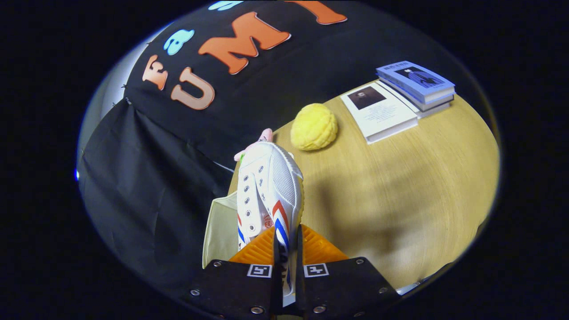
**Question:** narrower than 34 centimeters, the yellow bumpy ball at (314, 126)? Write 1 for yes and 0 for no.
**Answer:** 1

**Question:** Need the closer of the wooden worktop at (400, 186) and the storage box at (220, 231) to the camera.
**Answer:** The wooden worktop

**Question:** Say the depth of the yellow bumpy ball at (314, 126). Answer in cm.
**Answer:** 39.8 centimeters

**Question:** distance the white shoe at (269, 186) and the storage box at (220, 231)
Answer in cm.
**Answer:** 36.0 centimeters

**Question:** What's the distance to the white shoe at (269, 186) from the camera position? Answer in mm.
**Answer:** 144 millimeters

